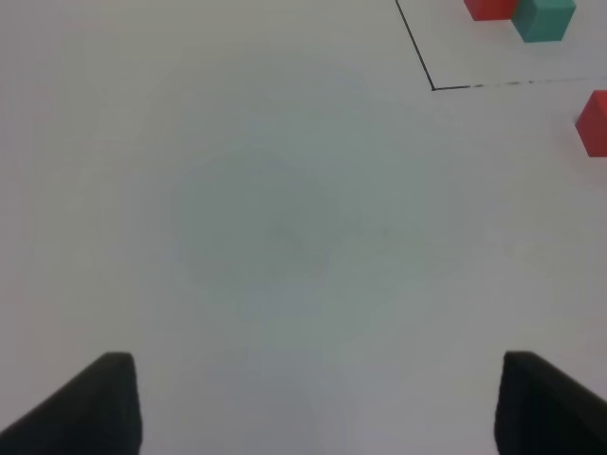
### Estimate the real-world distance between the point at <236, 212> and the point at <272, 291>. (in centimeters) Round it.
7

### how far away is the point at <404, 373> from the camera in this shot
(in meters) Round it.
0.36

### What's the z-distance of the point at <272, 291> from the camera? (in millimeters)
388

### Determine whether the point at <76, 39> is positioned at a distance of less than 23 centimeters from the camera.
No.

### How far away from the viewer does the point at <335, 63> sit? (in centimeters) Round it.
54

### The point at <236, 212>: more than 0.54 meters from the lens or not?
No.

